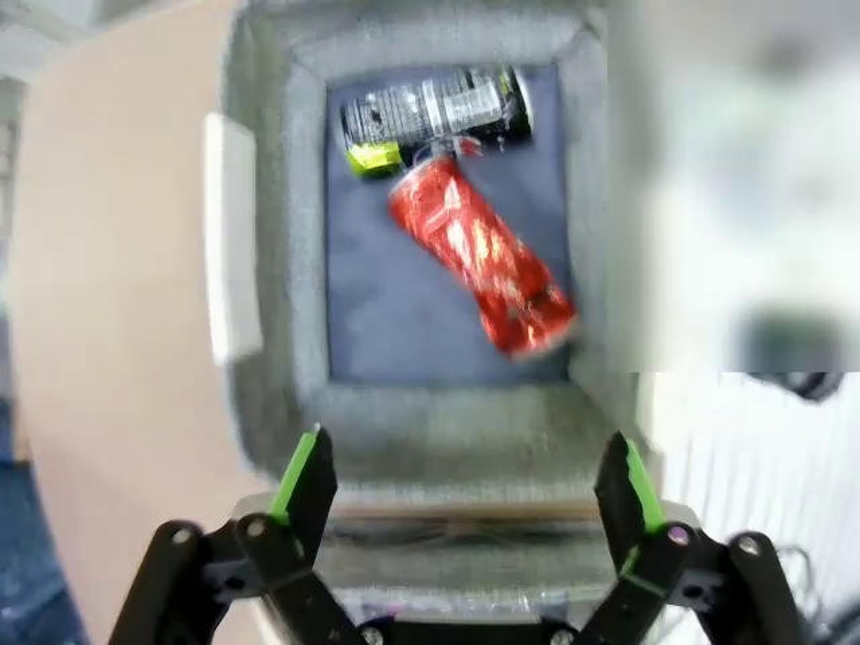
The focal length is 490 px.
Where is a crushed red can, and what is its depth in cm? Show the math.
Position in the image: (527, 315)
Edges: (412, 169), (553, 347)
Apparent span = √((553 − 412)² + (347 − 169)²) = 227 px
Physical span ≈ 12.8 cm
Depth = focal length × physical span / apparent span = 490 × 12.8 / 227 = 27.6 cm
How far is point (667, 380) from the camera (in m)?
0.215
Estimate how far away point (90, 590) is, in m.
0.396
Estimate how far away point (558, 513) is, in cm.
31.3
